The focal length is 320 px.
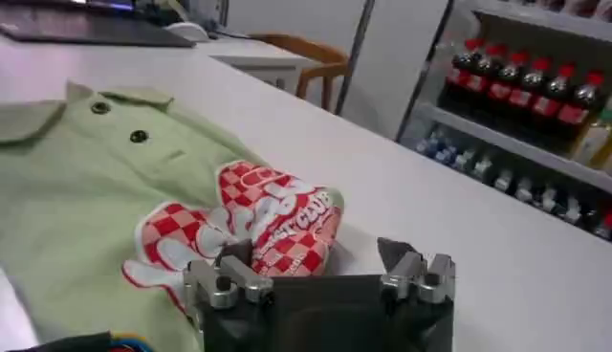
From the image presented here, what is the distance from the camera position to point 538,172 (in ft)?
3.773

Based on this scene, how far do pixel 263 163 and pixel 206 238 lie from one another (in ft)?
0.417

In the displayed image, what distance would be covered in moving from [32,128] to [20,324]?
0.730 feet

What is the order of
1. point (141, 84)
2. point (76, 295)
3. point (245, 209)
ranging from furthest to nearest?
point (141, 84), point (245, 209), point (76, 295)

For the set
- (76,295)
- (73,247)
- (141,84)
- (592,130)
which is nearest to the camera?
(76,295)

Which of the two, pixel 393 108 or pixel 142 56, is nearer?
pixel 142 56

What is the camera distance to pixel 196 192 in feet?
0.865

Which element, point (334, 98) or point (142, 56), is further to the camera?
point (334, 98)

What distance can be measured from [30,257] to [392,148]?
0.409 metres

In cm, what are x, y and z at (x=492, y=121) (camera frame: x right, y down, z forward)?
(61.0, -20.3, 104.6)

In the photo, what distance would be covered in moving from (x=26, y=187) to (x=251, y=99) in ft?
1.112

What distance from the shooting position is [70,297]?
17.0 cm

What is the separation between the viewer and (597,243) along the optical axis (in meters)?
0.347

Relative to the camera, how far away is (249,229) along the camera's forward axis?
23.8cm

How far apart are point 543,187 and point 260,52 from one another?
1.029 metres

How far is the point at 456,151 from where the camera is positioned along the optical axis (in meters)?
1.198

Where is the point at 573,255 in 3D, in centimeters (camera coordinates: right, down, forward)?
(26.6, 7.4, 31.5)

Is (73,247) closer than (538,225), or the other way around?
(73,247)

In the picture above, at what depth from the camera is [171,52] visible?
0.689m

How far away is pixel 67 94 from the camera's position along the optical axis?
14.89 inches

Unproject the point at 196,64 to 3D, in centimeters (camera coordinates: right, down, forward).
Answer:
(-23.0, -23.8, 64.0)

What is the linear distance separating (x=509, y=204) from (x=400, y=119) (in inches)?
60.23

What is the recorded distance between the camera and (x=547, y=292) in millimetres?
258
